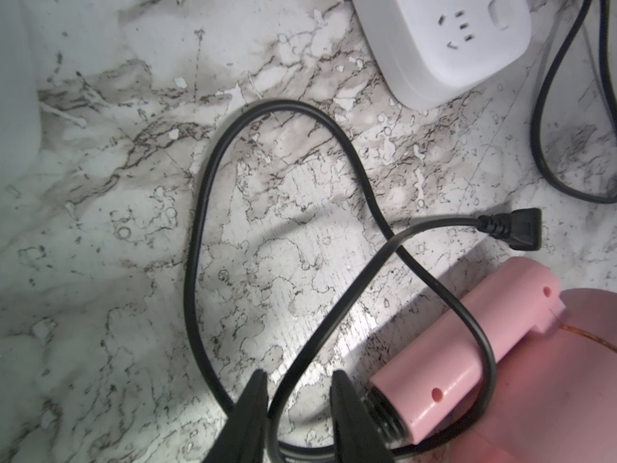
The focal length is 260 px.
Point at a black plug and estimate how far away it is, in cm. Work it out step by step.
Pixel: (516, 227)
Edges: (477, 229), (541, 229)
Size in the image = 541 - 477 = 64 px
True size: about 4.1 cm
Depth = focal length * true size / size in the image = 260 * 4.1 / 64 = 16.7 cm
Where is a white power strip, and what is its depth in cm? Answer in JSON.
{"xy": [442, 44], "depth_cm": 13.2}
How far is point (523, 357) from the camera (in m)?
0.15
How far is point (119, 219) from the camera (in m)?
0.11
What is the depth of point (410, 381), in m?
0.12
